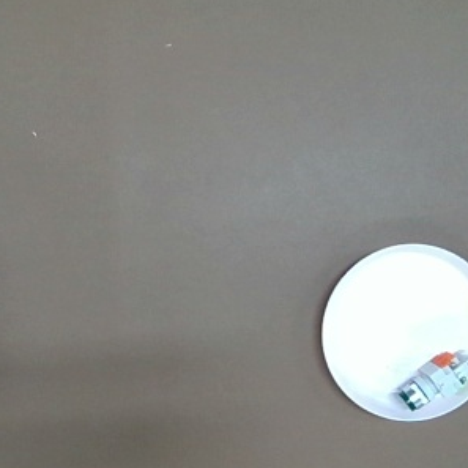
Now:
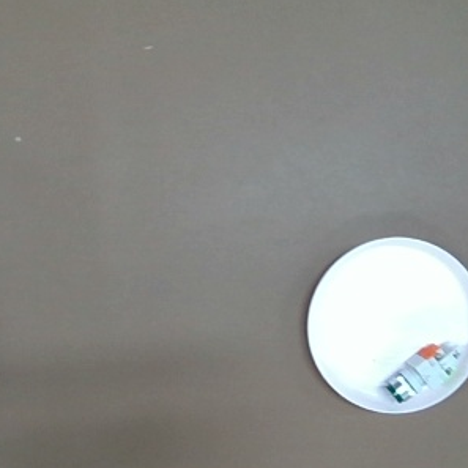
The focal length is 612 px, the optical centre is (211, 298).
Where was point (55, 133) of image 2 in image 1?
[72, 128]
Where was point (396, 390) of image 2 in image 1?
[409, 397]
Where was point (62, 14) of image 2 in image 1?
[82, 9]
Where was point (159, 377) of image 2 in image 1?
[170, 378]
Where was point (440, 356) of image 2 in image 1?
[455, 365]
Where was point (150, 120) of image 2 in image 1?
[168, 118]
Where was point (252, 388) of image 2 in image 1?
[264, 391]
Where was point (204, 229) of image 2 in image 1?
[219, 229]
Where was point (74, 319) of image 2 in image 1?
[86, 316]
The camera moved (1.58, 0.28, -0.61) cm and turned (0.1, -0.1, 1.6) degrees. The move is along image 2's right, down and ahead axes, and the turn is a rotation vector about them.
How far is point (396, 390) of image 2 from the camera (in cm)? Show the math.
Match in image 1: (409, 397)
Lens distortion: small
Without the rotation = (409, 397) rotated by (-0.1, 0.1, -1.6) degrees = (413, 393)
Shift in x = 413 - 396 = 17 px
Pixels from centre = 413 - 211 = 202 px
Depth = (focal length × move right - pixels from centre × move ahead) / shift = (612 × 1.58 - 202 × (-0.61)) / 17 = (966.96 - (-123.22)) / 17 = 1090.18 / 17 = 64.1 cm
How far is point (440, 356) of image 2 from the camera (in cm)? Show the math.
Match in image 1: (455, 365)
Lens distortion: small
Without the rotation = (455, 365) rotated by (-0.1, 0.1, -1.6) degrees = (458, 359)
Shift in x = 458 - 440 = 18 px
Pixels from centre = 458 - 211 = 247 px
Depth = (focal length × move right - pixels from centre × move ahead) / shift = (612 × 1.58 - 247 × (-0.61)) / 18 = (966.96 - (-150.67)) / 18 = 1117.63 / 18 = 62.1 cm
